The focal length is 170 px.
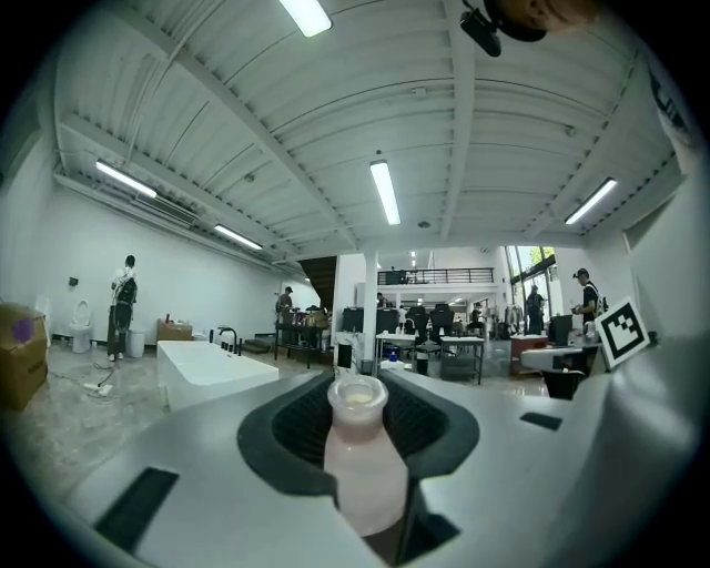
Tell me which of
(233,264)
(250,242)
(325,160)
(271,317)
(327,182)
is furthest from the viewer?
(271,317)

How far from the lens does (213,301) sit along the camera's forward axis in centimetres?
348.7

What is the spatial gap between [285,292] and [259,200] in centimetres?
305.6

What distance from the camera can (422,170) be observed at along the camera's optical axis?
1.857 metres

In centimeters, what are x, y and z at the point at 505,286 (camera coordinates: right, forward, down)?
(569.8, 503.8, 4.9)

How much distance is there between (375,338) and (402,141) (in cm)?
338.8

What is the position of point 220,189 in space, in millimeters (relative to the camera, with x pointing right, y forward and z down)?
(-2189, 2092, -1585)

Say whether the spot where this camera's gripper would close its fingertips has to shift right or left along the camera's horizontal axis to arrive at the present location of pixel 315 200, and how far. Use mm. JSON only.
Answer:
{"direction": "left", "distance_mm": 575}

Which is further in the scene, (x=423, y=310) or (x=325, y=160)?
(x=423, y=310)

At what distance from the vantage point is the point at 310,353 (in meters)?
3.709

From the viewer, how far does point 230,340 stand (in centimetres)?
341.4

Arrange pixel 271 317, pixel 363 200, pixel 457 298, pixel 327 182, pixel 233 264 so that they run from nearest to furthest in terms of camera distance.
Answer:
pixel 327 182, pixel 363 200, pixel 233 264, pixel 271 317, pixel 457 298

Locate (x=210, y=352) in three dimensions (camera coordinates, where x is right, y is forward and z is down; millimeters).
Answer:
(-1592, 1452, 743)

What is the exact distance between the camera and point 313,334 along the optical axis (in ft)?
12.642

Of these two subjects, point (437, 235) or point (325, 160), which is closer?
point (325, 160)

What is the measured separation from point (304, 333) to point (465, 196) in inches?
162.58

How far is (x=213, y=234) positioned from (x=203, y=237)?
1.074 feet

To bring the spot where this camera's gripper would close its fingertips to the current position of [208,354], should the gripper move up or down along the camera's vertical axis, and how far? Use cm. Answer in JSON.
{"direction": "down", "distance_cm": 67.8}

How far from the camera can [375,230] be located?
3506mm

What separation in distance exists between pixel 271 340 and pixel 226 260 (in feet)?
8.842

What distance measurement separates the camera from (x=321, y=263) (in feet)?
15.782

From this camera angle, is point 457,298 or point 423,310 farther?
point 457,298

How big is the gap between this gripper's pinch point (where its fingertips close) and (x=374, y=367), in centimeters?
347.4

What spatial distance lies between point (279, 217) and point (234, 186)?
3.503 ft

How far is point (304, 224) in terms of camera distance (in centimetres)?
331.2

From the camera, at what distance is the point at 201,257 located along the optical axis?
3186mm

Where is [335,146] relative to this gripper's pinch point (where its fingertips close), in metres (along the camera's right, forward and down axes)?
(-0.218, 1.506, -1.666)
